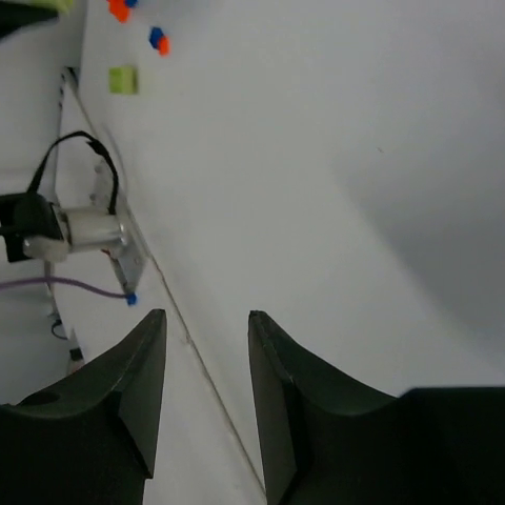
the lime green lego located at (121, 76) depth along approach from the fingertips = 0.402 metres
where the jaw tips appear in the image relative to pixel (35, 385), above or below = Above
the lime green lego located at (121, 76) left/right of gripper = Left
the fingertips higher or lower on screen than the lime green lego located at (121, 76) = Lower
